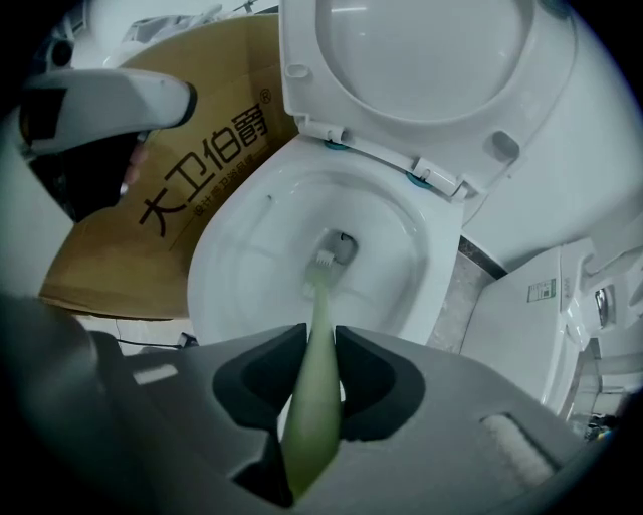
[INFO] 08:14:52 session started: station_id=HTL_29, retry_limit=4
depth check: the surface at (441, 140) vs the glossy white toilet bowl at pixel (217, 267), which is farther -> The glossy white toilet bowl at pixel (217, 267)
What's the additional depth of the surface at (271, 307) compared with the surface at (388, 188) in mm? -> Approx. 36 mm
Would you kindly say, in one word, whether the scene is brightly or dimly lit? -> Brightly
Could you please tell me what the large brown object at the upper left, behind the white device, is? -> A cardboard box
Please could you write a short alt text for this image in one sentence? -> A gripper holds a green-handled brush inside a white toilet bowl, seen through a wide-angle camera.
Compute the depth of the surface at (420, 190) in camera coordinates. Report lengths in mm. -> Approx. 212 mm
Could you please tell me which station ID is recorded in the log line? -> HTL_29
